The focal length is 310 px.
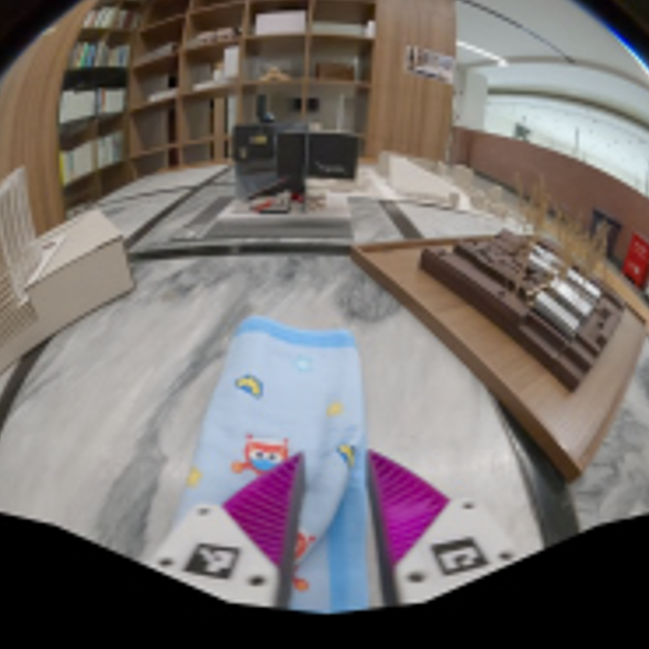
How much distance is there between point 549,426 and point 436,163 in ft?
3.993

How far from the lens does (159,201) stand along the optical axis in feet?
2.710

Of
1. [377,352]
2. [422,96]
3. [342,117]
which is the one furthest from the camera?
[342,117]

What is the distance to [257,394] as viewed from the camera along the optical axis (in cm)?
23.6

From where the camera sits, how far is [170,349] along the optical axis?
0.299m

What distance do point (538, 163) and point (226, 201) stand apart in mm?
5723

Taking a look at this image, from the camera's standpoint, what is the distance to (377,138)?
220.4cm

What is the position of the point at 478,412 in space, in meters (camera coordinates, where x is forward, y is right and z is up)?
(0.248, 0.141, -0.079)

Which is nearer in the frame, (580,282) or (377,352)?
(377,352)

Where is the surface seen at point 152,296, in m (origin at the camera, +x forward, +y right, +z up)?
(0.380, -0.239, 0.041)

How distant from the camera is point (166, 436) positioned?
215 mm

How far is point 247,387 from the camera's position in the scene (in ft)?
0.787

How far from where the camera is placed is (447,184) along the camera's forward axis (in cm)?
91.0

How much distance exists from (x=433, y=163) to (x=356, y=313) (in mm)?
1093

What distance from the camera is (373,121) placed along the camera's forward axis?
83.16 inches

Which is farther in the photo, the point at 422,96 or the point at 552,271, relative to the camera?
the point at 422,96

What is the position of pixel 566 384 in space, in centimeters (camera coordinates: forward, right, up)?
(25.8, 27.1, -6.4)

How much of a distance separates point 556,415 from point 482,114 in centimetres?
701.8

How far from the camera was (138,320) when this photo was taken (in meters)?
0.336

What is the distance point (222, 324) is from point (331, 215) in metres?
0.397

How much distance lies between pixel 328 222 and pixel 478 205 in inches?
23.06

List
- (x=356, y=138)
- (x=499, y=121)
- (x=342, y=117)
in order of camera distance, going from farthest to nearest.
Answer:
(x=499, y=121), (x=342, y=117), (x=356, y=138)

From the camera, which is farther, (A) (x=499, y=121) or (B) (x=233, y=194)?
(A) (x=499, y=121)
